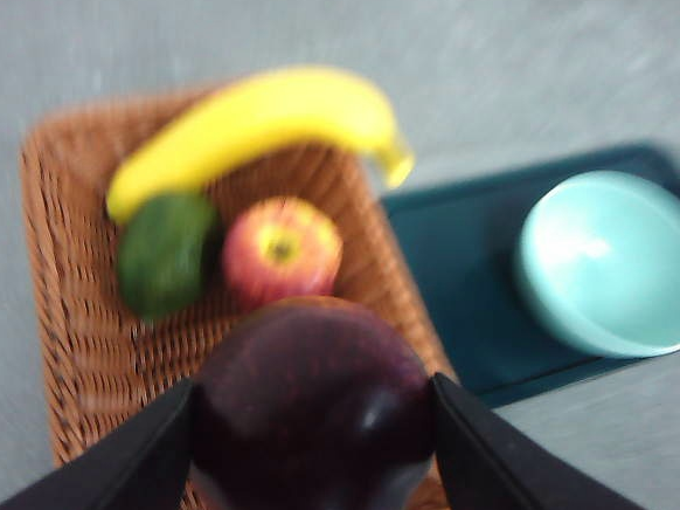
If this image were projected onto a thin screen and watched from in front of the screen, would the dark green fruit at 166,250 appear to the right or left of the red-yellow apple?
left
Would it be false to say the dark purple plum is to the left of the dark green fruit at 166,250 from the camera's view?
yes
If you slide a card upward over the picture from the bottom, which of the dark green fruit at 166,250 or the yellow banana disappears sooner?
the dark green fruit
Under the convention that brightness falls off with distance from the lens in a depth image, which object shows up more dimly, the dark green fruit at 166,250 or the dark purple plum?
the dark green fruit
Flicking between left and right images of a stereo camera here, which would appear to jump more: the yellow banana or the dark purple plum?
the dark purple plum
